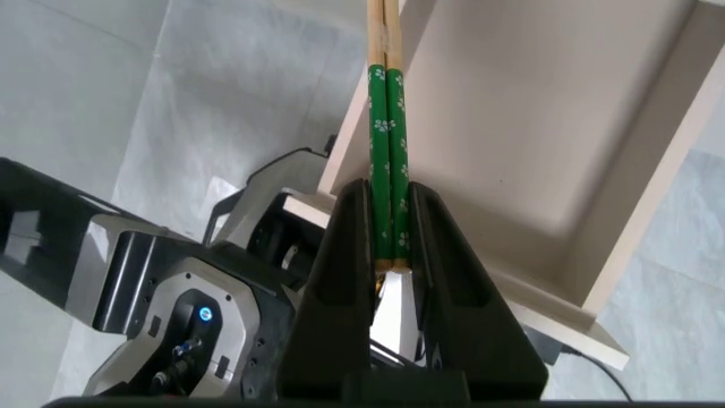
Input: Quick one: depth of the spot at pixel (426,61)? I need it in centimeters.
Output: Approx. 58.1 cm.
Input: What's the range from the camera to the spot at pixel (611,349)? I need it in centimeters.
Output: Approx. 35.9 cm.
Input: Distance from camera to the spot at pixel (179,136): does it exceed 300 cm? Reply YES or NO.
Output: NO.
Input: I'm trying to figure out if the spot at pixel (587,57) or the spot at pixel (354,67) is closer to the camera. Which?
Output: The spot at pixel (587,57).
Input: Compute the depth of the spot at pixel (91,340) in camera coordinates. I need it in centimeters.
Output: Approx. 134.1 cm.
